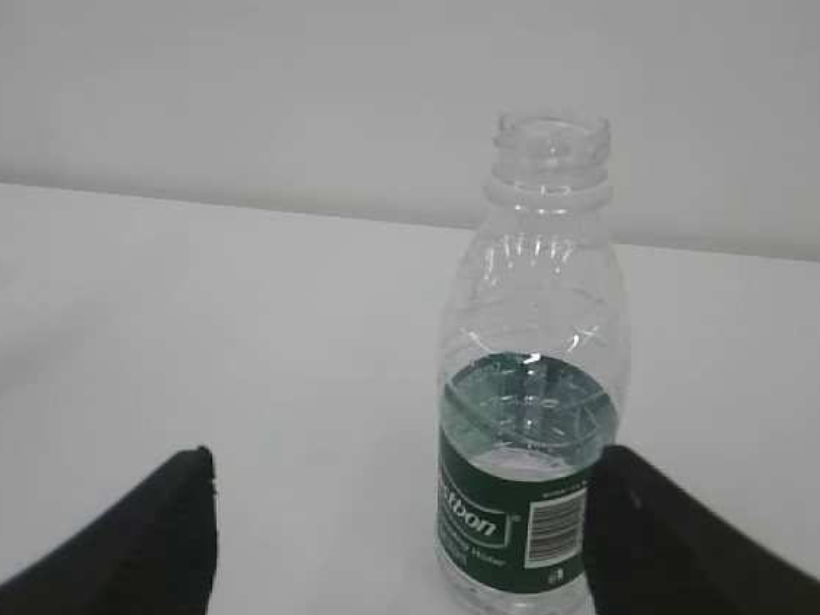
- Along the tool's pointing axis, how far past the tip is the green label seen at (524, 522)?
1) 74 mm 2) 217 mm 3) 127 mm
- 1) 74 mm
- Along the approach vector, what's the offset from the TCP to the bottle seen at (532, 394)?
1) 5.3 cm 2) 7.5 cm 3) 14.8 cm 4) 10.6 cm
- 2) 7.5 cm
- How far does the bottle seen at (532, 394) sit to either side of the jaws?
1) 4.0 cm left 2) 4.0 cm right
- 2) 4.0 cm right
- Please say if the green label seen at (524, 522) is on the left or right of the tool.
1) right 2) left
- 1) right
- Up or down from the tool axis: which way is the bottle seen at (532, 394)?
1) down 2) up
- 1) down
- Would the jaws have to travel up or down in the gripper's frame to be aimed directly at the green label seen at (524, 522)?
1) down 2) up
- 1) down
